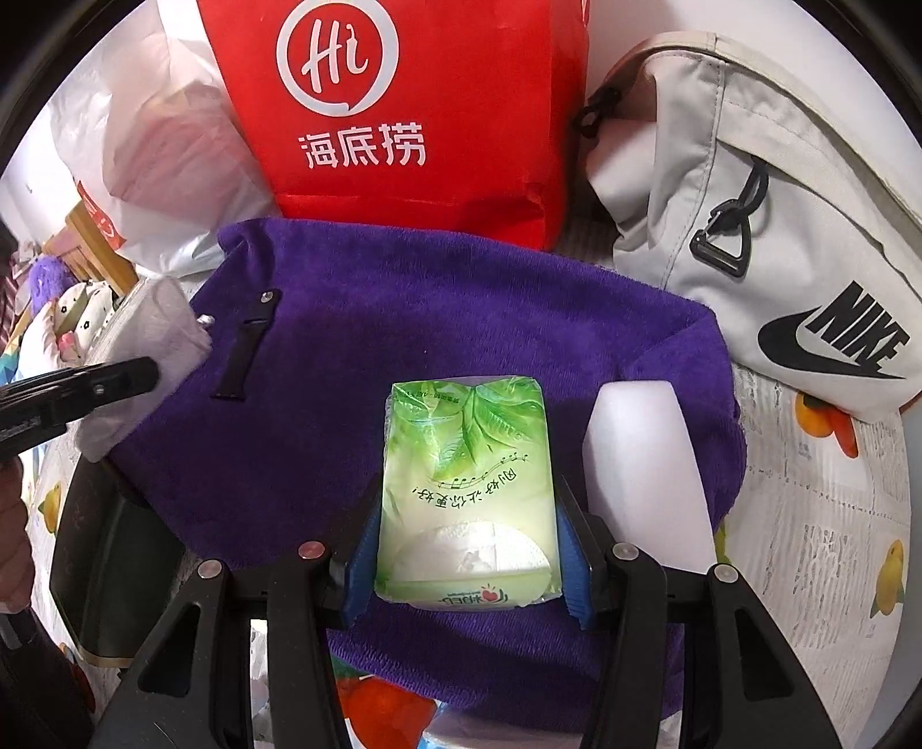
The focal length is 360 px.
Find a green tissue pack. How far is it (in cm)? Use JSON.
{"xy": [468, 524], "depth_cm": 9.5}
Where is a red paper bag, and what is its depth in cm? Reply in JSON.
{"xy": [398, 113], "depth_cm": 14.0}
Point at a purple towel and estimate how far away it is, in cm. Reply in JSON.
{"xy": [376, 307], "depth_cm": 21.2}
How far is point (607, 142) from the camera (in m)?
0.159
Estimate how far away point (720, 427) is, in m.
0.124
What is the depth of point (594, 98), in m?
0.161
